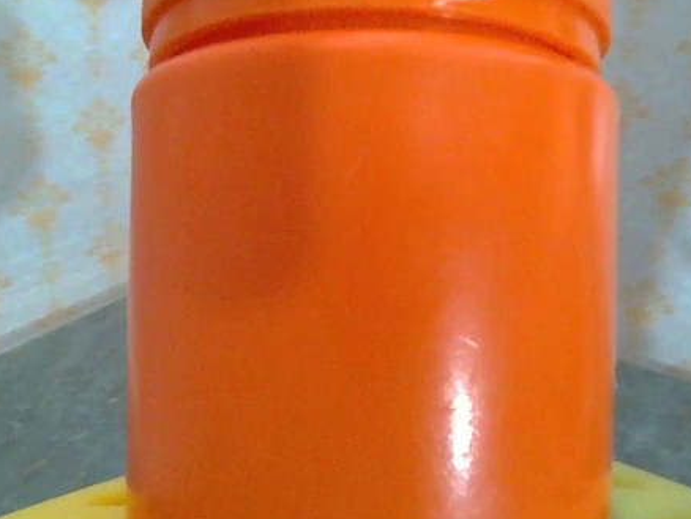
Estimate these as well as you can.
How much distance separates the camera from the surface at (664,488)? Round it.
3 inches.
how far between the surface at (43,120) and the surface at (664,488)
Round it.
23 inches.
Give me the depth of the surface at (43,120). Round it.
21 inches.
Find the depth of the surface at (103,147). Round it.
24 inches.
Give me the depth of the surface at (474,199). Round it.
2 inches.
